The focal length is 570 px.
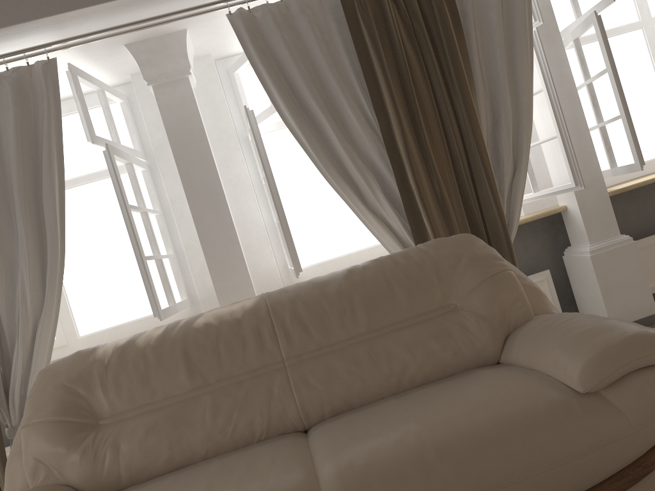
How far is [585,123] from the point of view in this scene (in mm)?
3299

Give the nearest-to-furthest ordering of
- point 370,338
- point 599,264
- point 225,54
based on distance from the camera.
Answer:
point 370,338 → point 599,264 → point 225,54

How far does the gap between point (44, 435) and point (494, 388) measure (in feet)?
4.61

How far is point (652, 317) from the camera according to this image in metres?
3.26

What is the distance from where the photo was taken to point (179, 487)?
5.22ft

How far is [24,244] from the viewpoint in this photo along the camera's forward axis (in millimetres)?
2567

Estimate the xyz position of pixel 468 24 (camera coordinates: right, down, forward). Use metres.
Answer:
(0.71, -1.11, 2.84)

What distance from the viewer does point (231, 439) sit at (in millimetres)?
1831

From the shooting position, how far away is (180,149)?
119 inches

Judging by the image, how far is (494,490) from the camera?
1.37 m

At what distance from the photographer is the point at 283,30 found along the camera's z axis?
8.98 ft

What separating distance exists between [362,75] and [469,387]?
1.68m

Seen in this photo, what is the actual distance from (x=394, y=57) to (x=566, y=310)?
2007 mm

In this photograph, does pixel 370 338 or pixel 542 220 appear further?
pixel 542 220

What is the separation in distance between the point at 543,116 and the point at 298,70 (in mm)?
1553

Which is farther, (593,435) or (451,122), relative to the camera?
(451,122)

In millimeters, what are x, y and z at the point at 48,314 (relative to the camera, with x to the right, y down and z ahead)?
(-1280, 315, 2601)

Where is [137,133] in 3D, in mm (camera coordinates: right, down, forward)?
(-1158, -683, 3452)

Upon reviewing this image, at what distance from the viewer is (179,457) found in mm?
1810

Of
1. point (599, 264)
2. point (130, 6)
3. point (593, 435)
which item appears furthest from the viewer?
point (599, 264)

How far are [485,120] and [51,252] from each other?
2.18 metres

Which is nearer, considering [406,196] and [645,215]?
[406,196]

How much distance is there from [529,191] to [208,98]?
2.09 m
